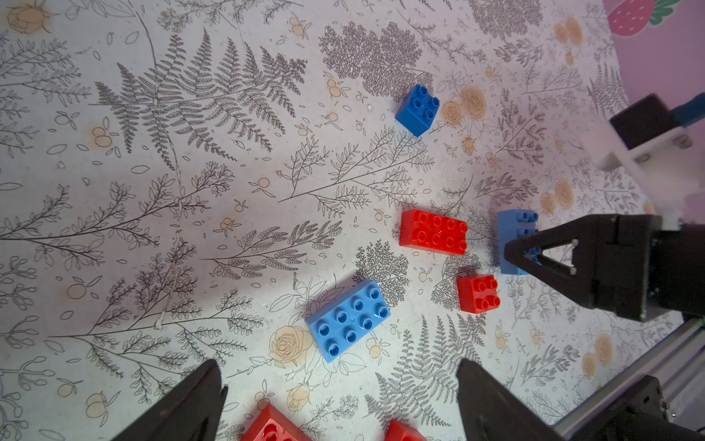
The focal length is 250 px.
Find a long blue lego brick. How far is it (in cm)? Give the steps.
Location: (356, 313)
Edges: (316, 341), (382, 296)
Apparent span = sqrt((382 - 316)^2 + (341 - 296)^2) = 80 px
Actual span: about 6.2 cm
Distance from the camera = focal length * actual span / apparent span = 250 * 6.2 / 80 = 19.4 cm
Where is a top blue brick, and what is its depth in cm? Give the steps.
Location: (417, 112)
Edges: (404, 126), (431, 96)
Apparent span = sqrt((431 - 404)^2 + (126 - 96)^2) = 40 px
Actual span: about 3.9 cm
Distance from the camera = focal length * actual span / apparent span = 250 * 3.9 / 40 = 24.4 cm
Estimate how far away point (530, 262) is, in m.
0.234
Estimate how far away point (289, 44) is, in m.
0.223
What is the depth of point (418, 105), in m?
0.243
